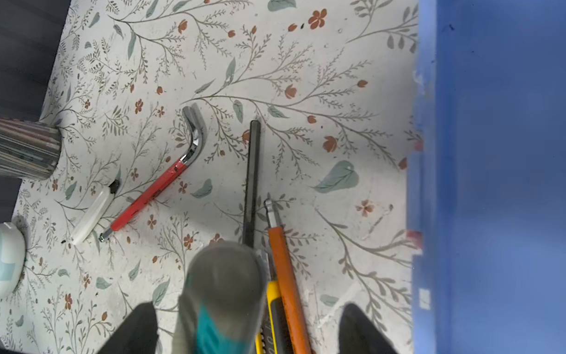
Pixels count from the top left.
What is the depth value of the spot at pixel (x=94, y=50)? 430 mm
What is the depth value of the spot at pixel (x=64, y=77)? 470 mm
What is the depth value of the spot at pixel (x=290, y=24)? 265 mm
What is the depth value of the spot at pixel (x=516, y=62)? 186 mm
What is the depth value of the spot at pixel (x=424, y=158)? 139 mm
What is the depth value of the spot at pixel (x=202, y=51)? 316 mm
